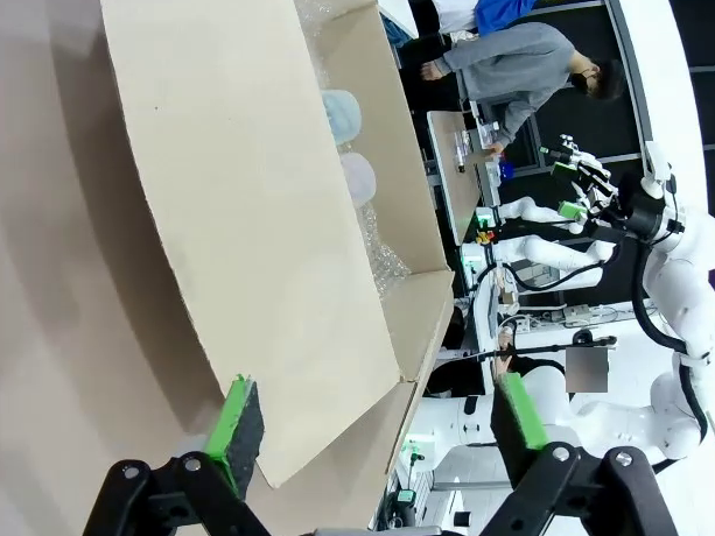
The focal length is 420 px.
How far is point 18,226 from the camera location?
15.7cm

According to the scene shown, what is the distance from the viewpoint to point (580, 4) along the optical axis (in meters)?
3.273

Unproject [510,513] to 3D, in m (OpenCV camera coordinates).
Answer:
(0.032, 0.051, 0.074)

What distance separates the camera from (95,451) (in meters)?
0.178

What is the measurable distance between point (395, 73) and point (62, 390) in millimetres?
463

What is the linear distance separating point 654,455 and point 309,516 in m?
0.818

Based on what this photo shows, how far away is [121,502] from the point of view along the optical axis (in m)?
0.076

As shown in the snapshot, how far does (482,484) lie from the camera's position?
44.71 inches

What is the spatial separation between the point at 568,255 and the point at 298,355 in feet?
6.185

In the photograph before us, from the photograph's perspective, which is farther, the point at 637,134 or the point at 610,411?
the point at 637,134

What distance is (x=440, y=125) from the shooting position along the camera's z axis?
191.4 cm

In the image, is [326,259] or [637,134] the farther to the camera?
[637,134]

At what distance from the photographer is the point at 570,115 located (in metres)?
3.777

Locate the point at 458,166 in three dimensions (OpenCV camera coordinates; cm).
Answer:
(52.5, -52.9, 210.5)

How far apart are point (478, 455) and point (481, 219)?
166.5cm

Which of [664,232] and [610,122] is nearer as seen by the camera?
[664,232]

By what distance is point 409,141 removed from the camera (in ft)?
1.614

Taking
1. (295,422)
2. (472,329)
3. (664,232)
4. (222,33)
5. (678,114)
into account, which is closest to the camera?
(222,33)

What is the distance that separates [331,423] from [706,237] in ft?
2.077

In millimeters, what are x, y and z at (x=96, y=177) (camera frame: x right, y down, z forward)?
(-148, -51, 204)

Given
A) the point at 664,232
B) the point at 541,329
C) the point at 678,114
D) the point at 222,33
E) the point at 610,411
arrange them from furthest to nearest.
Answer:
the point at 541,329 > the point at 678,114 > the point at 610,411 > the point at 664,232 > the point at 222,33

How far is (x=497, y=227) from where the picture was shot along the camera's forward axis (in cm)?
262.5

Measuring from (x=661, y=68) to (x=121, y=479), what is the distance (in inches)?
189.45
